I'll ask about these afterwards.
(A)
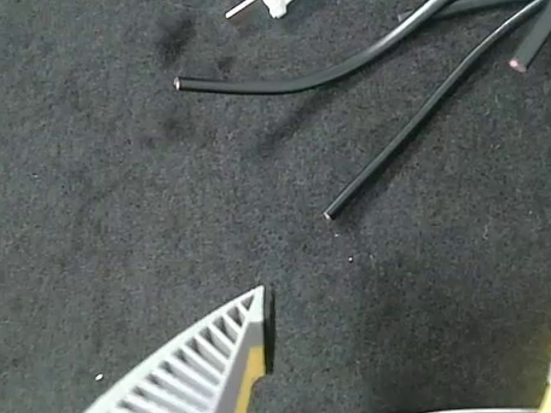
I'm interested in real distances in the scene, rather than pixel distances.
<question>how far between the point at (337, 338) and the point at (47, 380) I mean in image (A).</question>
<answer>About 130 mm.</answer>
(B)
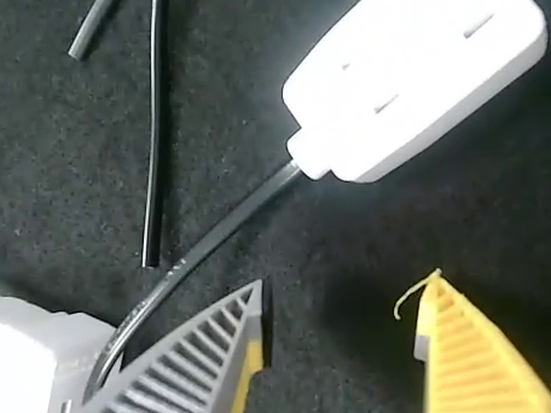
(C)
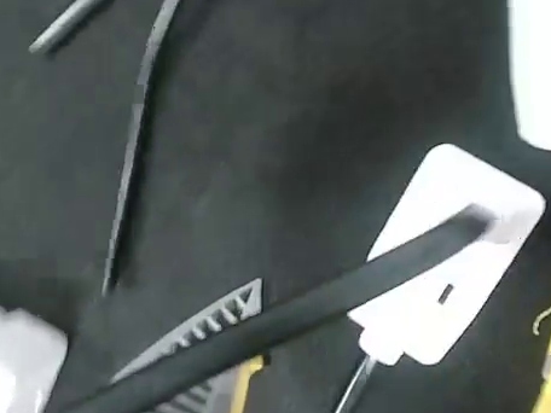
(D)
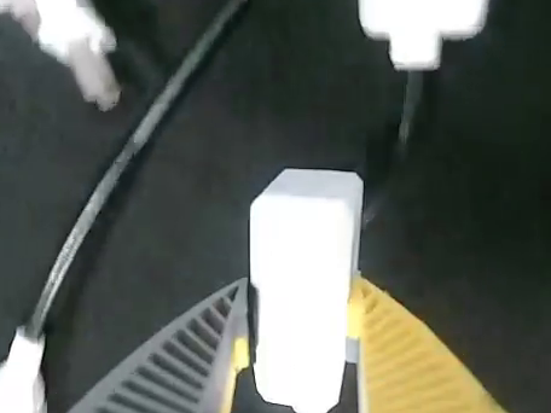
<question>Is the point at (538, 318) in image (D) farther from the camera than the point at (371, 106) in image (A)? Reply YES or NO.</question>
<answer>NO.</answer>
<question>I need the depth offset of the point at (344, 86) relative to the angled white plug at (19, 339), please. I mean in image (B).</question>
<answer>About -53 mm.</answer>
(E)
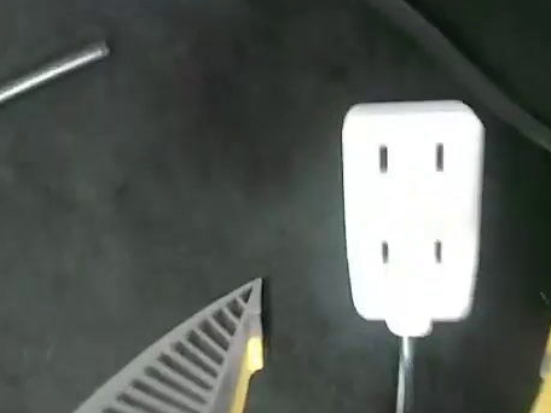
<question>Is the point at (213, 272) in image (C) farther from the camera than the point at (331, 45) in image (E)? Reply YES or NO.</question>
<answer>YES.</answer>
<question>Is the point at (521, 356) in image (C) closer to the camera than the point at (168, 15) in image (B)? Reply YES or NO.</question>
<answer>YES.</answer>
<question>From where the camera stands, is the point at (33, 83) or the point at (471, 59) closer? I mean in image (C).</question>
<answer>The point at (471, 59).</answer>
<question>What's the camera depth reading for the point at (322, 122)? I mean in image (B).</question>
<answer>About 135 mm.</answer>
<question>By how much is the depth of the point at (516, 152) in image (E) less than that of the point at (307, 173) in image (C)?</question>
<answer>38 mm.</answer>
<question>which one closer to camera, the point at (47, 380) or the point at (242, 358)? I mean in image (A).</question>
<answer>The point at (242, 358).</answer>
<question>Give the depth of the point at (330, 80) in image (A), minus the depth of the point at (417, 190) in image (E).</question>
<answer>95 mm.</answer>
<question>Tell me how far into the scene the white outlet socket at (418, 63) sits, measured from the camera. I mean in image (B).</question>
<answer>About 122 mm.</answer>
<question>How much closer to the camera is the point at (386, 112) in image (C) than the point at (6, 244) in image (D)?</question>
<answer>66 mm.</answer>
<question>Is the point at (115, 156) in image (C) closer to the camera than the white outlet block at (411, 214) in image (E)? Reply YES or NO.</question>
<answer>NO.</answer>
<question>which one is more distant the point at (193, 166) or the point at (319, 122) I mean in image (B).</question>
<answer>The point at (193, 166).</answer>
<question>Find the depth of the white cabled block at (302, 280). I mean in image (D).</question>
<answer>About 128 mm.</answer>
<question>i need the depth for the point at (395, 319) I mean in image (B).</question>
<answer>About 144 mm.</answer>
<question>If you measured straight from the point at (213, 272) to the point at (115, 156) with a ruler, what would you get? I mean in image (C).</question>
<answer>About 52 mm.</answer>
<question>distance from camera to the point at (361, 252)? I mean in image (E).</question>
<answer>About 135 mm.</answer>
